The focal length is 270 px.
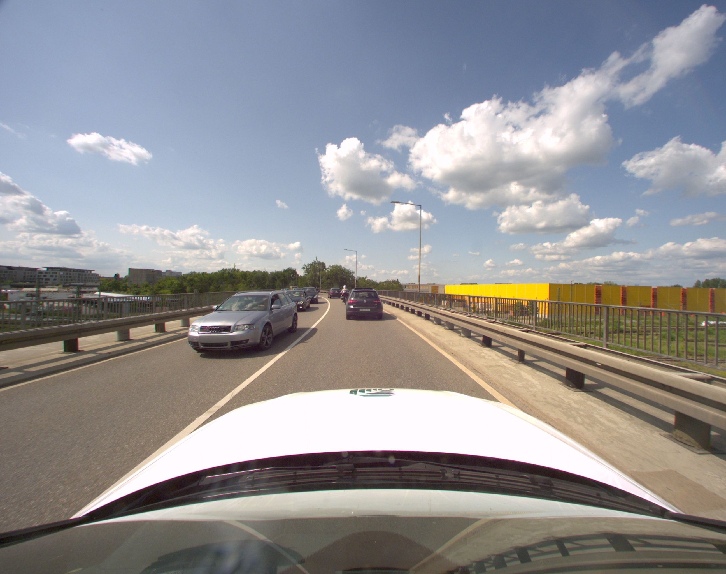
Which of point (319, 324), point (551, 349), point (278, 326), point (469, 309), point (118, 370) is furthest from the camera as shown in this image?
point (469, 309)

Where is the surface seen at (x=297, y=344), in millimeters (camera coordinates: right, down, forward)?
(-1923, 1595, 7422)

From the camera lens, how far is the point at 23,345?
16.7ft

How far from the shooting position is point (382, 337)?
8274 millimetres

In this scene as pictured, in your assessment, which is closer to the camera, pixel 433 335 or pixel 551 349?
pixel 551 349

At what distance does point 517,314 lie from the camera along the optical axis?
974 cm

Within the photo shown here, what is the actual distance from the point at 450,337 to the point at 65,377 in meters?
8.30

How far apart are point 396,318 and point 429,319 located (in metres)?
1.84

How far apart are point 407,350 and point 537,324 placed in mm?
5010

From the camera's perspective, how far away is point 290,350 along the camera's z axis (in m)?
6.77

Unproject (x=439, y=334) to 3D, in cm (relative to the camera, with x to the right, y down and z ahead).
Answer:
(214, 146, 815)

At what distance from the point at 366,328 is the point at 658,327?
7448 millimetres

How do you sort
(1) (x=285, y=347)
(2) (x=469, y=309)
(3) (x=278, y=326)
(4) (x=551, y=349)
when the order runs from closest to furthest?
1. (4) (x=551, y=349)
2. (1) (x=285, y=347)
3. (3) (x=278, y=326)
4. (2) (x=469, y=309)

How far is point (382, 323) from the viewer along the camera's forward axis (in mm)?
11551

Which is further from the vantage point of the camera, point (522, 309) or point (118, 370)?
point (522, 309)

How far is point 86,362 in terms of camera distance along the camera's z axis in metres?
5.76

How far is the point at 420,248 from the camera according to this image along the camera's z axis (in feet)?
77.2

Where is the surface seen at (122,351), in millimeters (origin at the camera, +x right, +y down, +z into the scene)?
(-5993, 1592, 6619)

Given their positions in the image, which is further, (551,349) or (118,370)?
(118,370)

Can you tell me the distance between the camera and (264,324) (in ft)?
21.9

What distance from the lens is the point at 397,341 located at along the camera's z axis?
7.70 m

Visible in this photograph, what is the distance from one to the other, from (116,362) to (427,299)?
17774 mm

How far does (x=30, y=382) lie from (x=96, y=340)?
3482 mm
